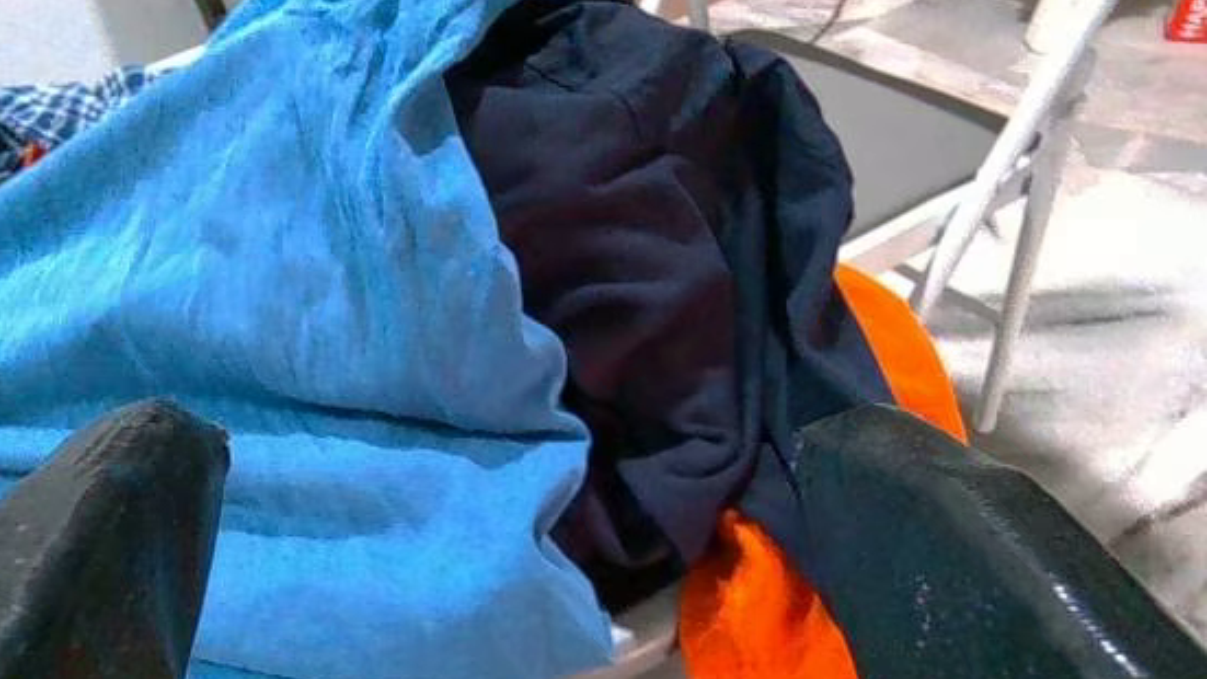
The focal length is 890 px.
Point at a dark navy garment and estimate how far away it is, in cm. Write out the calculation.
Location: (660, 160)
Edges: (618, 1), (737, 502)
Size in pixels = √((737 − 618)² + (502 − 1)²) = 515 px
Actual size ≈ 14.5 cm
Depth = focal length × actual size ÷ size in pixels = 890 × 14.5 ÷ 515 = 25.1 cm
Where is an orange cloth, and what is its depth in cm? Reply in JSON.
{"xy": [772, 669], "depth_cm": 22.9}
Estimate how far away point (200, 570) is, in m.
0.094
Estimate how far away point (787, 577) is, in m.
0.225
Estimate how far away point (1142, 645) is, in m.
0.058
